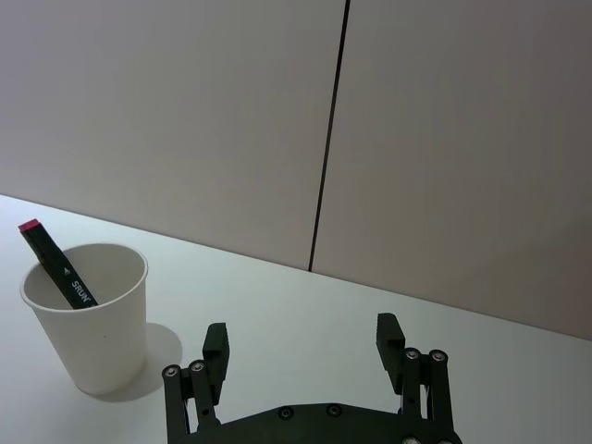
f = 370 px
- Tell me if the surface at (98, 397) is nearer to the camera than 15 cm. Answer yes or no.
- no
- Okay, the surface at (131, 53) versus the surface at (475, 43): which one's closer to the camera?
- the surface at (475, 43)
- What's the camera's distance to the surface at (590, 119)?
- 32 cm
- For this image, determine the depth of the surface at (543, 355).
- 42 cm
